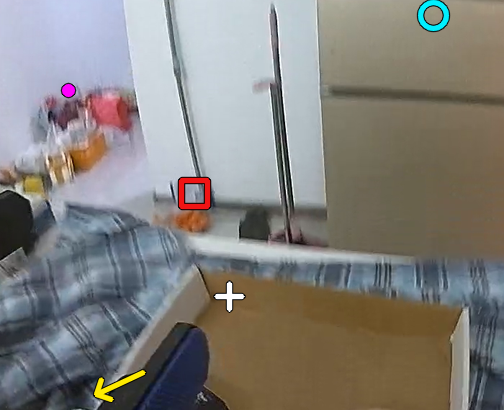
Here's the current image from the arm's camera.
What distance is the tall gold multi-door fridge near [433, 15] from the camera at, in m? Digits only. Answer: 0.836
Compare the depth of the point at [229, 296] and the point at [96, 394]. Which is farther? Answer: point at [229, 296]
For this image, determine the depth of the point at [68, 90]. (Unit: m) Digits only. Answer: 3.034
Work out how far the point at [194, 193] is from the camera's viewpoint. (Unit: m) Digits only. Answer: 2.009
